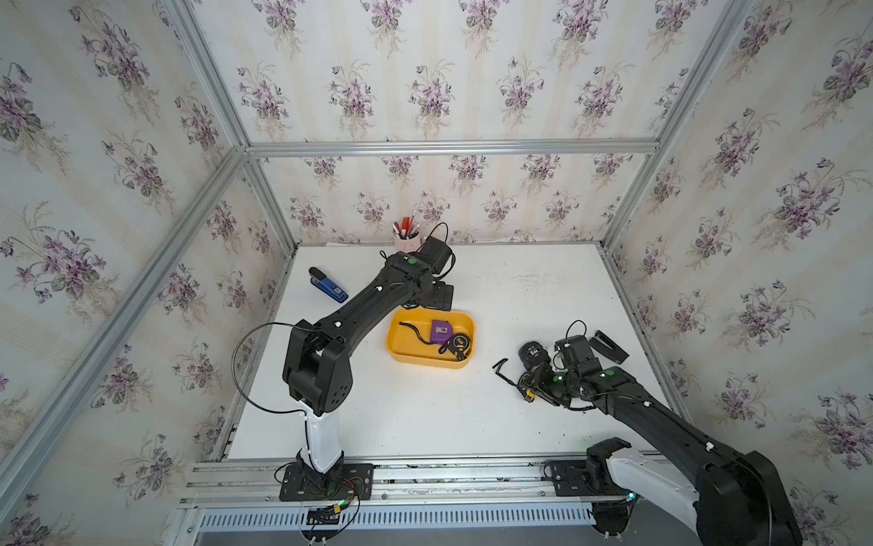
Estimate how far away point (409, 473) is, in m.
0.763
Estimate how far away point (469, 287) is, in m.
1.098
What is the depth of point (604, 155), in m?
1.019
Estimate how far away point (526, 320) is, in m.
1.037
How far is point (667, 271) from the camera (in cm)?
98.9
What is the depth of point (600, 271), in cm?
117.3
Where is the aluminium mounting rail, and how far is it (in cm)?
(479, 495), 73.9 cm
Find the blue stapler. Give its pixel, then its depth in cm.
(321, 281), 107.7 cm
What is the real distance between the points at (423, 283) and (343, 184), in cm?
60.9
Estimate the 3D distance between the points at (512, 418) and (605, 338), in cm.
36.6
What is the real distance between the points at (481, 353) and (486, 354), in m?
0.013
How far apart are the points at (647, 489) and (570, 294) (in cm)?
62.0
